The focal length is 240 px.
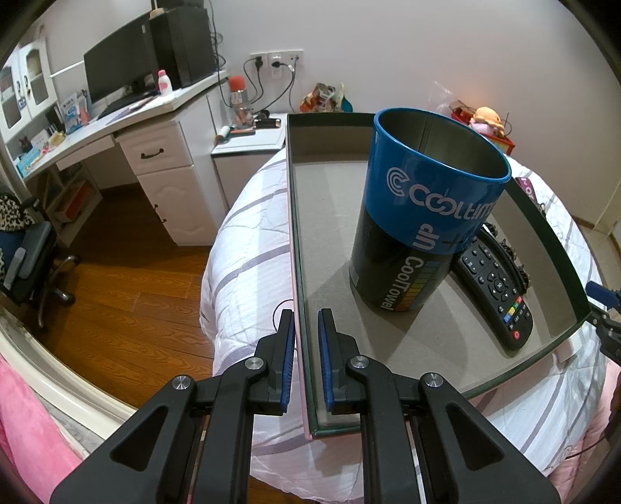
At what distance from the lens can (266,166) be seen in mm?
276

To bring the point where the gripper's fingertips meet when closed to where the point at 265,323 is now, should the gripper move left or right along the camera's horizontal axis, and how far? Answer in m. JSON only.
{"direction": "left", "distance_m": 0.025}

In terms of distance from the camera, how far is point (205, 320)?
11.56 inches

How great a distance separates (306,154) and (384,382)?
0.255 meters

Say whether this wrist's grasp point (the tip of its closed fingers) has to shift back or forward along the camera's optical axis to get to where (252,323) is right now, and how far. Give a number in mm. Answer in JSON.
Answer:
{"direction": "forward", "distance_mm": 19}

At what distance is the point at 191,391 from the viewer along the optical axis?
2.44 inches

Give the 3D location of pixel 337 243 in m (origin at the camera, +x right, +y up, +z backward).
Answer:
(0.026, 0.009, -0.186)

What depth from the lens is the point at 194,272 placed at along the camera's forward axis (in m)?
1.000

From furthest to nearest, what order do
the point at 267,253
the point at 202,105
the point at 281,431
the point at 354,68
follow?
the point at 354,68
the point at 202,105
the point at 267,253
the point at 281,431

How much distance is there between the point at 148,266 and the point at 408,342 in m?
1.239

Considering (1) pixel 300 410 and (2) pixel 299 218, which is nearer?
(1) pixel 300 410

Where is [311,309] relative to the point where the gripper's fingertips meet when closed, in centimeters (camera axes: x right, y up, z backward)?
(0.5, -0.1, -2.2)

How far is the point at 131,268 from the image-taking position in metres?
1.026

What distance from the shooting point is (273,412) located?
0.067m

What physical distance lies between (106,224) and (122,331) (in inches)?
36.60

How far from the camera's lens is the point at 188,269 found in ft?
3.315

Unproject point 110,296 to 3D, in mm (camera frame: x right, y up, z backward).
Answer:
(-1009, -212, -927)

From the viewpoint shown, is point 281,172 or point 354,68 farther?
point 354,68

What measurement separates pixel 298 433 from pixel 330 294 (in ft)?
0.305

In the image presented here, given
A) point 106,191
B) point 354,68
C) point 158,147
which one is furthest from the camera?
point 106,191

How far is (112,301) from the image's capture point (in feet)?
2.972

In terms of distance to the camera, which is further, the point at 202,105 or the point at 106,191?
the point at 106,191

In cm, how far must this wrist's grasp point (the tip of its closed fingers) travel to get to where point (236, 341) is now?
5.1

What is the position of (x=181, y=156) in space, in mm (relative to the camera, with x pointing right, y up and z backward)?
(-426, 341, -698)

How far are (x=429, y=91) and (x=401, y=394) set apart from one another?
1.264 metres

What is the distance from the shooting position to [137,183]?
4.741 feet

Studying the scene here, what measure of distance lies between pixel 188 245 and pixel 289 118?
1029mm
